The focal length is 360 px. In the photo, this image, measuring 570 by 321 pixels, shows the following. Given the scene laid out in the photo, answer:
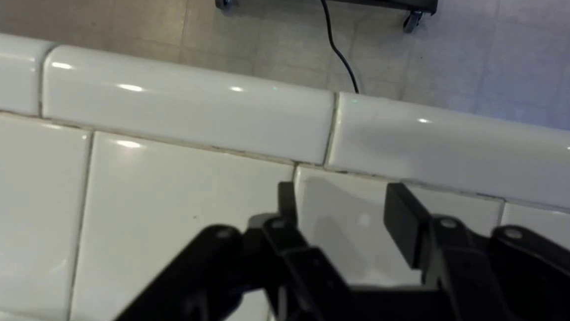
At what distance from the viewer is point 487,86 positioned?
1.056m

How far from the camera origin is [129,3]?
1.062 m

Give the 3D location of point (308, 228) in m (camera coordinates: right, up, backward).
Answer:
(0.012, -0.037, -0.198)

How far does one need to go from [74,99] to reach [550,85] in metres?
1.234

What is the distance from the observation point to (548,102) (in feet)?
3.464

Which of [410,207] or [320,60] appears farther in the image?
[320,60]

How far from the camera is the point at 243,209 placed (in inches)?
7.80

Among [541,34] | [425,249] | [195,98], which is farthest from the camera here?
[541,34]

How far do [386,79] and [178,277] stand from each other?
104.5 centimetres

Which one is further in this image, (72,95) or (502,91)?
(502,91)

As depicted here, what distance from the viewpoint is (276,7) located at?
1.055 metres

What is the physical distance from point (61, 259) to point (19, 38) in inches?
4.88

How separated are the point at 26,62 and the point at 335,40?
954 mm

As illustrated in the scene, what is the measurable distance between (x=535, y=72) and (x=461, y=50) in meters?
0.217

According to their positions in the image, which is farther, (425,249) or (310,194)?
(310,194)

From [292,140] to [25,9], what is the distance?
124.9 centimetres

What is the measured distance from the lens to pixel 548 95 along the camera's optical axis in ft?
3.461

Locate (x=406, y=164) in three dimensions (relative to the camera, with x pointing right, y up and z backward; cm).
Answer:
(6.5, -0.2, -19.5)

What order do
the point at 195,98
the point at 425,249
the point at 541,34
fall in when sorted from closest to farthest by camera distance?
the point at 425,249 < the point at 195,98 < the point at 541,34

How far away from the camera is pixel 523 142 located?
193 millimetres

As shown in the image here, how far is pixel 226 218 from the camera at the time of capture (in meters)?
0.199

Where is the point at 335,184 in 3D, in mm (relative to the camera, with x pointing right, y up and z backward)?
(27, -13, -197)

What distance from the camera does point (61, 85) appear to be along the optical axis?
193 millimetres
